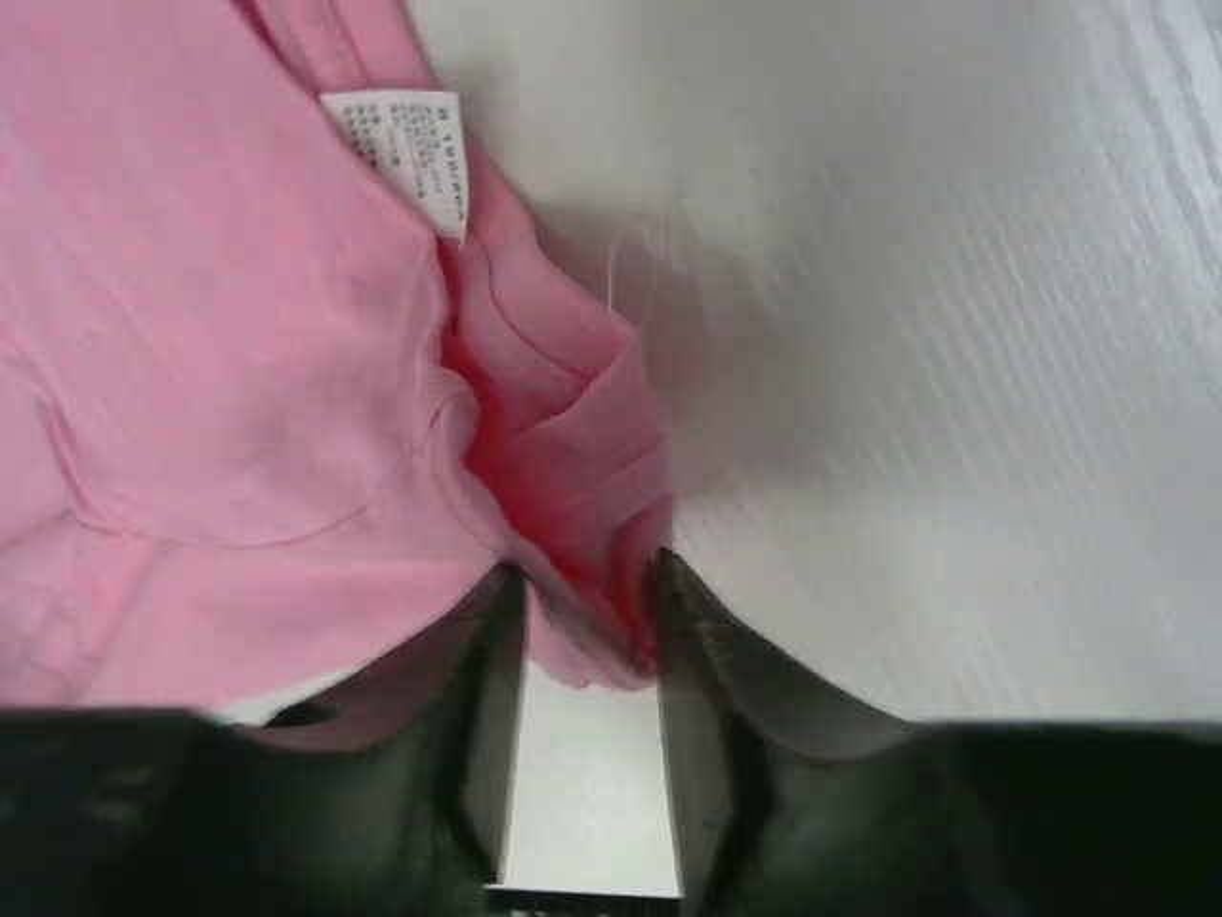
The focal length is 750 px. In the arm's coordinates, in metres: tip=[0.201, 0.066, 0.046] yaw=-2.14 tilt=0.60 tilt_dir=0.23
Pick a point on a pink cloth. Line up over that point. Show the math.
Pink cloth: pixel (291, 411)
Where the gripper would land: (632, 521)
Error right in the picture ~ -0.101 m
Error up in the picture ~ 0.007 m
Picture right, in the arm's axes = (cos(yaw), sin(yaw)) = (cos(-2.14), sin(-2.14)) = (-0.539, -0.842)
Picture up, in the arm's axes = (-sin(yaw), cos(yaw)) = (0.842, -0.539)
Move = error right * picture right + error up * picture up = -0.101 * (-0.539, -0.842) + 0.007 * (0.842, -0.539) = (0.060, 0.081) m
Goal = tip + move = (0.201, 0.066) + (0.060, 0.081) = (0.261, 0.147) m
Length of the move = sqrt(0.060**2 + 0.081**2) = 0.101 m
Lined up before moving (within 0.02 m)? 0.101 >= 0.02, so no
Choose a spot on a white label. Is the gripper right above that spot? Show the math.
White label: pixel (405, 132)
Where the gripper would land: (632, 521)
Error right in the picture ~ -0.054 m
Error up in the picture ~ 0.077 m
Picture right, in the arm's axes = (cos(yaw), sin(yaw)) = (cos(-2.14), sin(-2.14)) = (-0.539, -0.842)
Picture up, in the arm's axes = (-sin(yaw), cos(yaw)) = (0.842, -0.539)
Move = error right * picture right + error up * picture up = -0.054 * (-0.539, -0.842) + 0.077 * (0.842, -0.539) = (0.094, 0.004) m
Goal = tip + move = (0.201, 0.066) + (0.094, 0.004) = (0.295, 0.070) m
Length of the move = sqrt(0.094**2 + 0.004**2) = 0.094 m
Lined up (within 0.02 m)? 0.094 >= 0.02, so no
